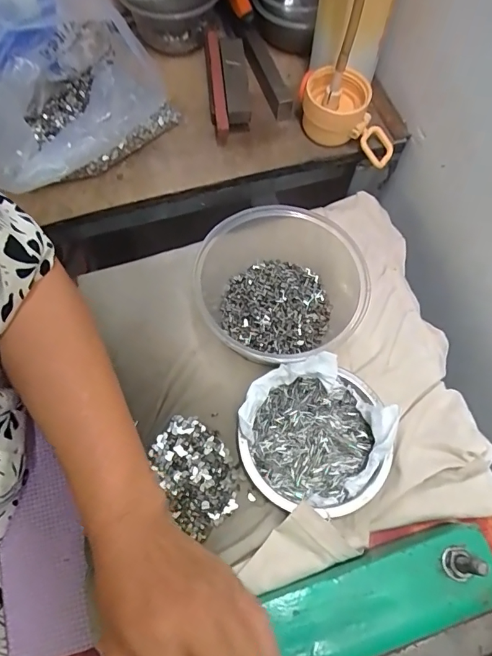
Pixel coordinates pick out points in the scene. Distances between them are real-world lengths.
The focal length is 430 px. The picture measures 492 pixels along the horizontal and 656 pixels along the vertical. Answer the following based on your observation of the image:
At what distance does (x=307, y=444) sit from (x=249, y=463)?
0.053m

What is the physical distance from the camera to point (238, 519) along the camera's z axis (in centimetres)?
34.3

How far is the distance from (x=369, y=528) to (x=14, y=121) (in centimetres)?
44.9

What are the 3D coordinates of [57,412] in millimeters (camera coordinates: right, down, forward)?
(-124, 56, 286)

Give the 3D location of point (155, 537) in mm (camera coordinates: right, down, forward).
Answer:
(-54, 126, 261)

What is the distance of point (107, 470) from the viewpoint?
0.898ft

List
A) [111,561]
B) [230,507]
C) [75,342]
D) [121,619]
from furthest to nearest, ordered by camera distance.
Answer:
[230,507], [75,342], [111,561], [121,619]

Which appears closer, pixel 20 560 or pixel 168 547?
pixel 168 547

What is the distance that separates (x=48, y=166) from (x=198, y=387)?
234 millimetres

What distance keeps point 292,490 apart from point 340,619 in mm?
94

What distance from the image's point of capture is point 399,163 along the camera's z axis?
1.625 feet

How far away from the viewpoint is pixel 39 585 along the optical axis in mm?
328

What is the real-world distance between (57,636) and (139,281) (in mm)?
294

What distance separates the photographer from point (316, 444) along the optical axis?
1.199ft

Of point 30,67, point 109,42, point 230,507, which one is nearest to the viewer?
point 230,507

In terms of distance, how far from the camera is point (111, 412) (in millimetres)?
296

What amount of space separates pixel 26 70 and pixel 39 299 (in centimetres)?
24.7

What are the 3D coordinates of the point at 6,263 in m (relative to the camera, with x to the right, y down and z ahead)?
(-0.148, -0.040, 0.268)

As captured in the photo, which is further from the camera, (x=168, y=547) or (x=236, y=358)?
(x=236, y=358)

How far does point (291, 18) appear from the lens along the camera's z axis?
1.540 ft

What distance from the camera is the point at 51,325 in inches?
11.81

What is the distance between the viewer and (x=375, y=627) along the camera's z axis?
0.915 feet

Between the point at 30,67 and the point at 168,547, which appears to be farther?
the point at 30,67
